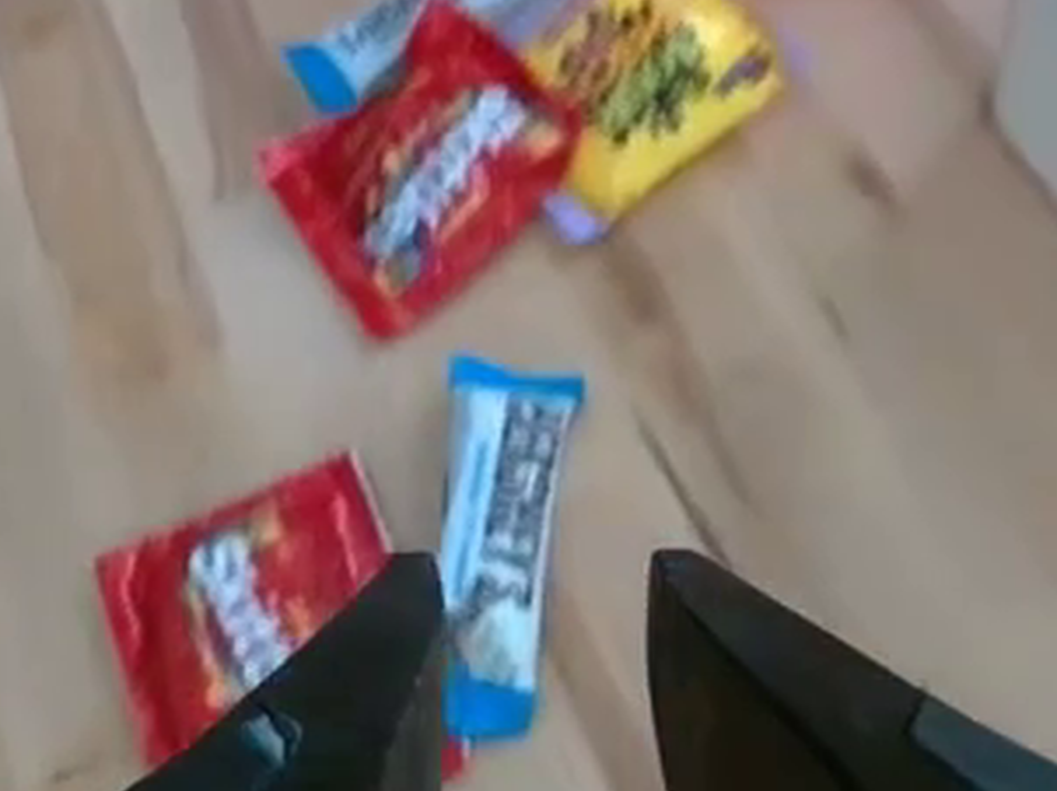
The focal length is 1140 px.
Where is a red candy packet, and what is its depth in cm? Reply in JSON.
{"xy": [411, 183], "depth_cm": 30.4}
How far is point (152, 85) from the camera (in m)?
0.357
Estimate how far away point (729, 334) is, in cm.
28.6
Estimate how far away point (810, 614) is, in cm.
25.4
